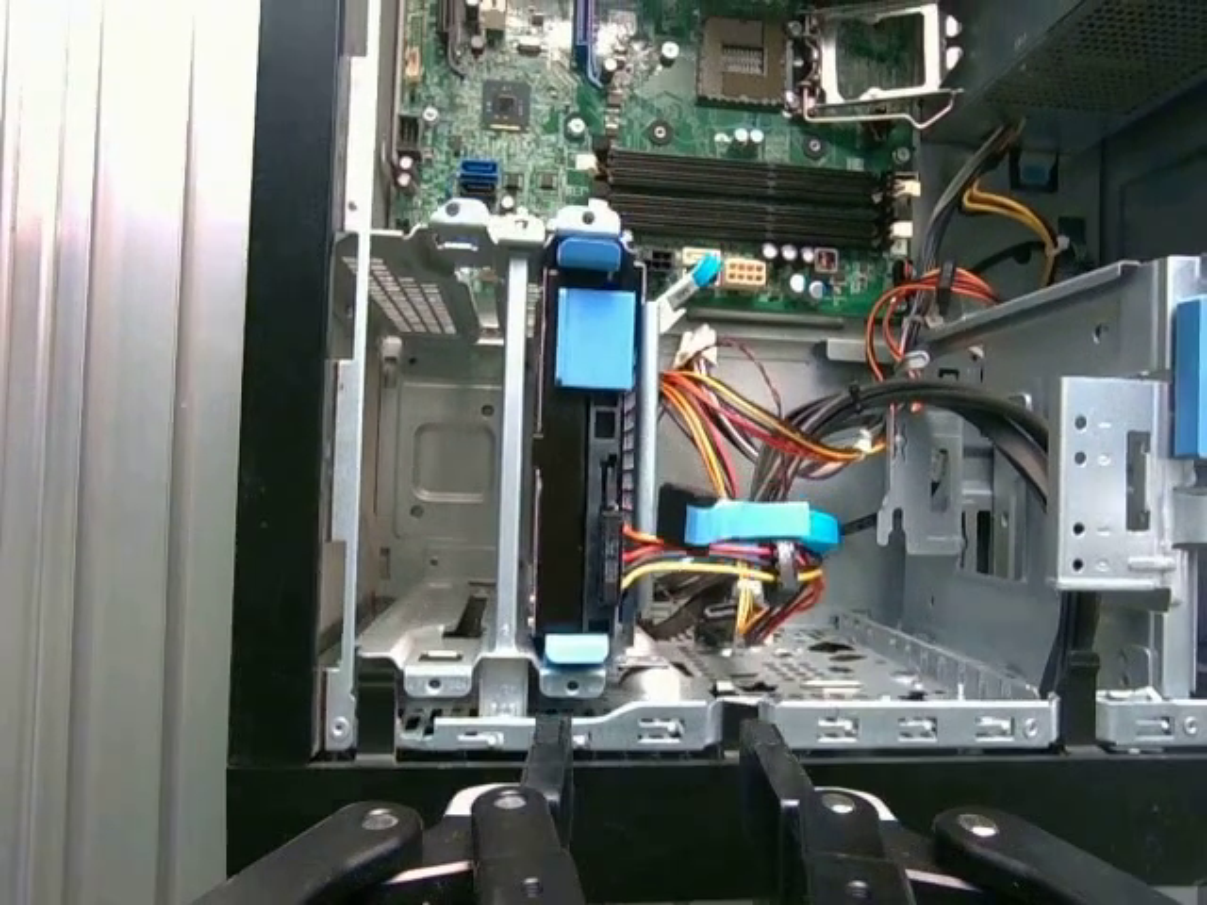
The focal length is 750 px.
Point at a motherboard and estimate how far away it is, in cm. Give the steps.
Location: (655, 108)
Endpoints: (396, 158), (911, 158)
Span in pixels = 911 - 396 = 515 px
True span ~ 23.9 cm
Distance = focal length * true span / span in pixels = 750 * 23.9 / 515 = 34.8 cm
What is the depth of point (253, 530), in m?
0.172
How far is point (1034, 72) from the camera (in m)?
0.304
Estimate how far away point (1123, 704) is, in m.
0.200
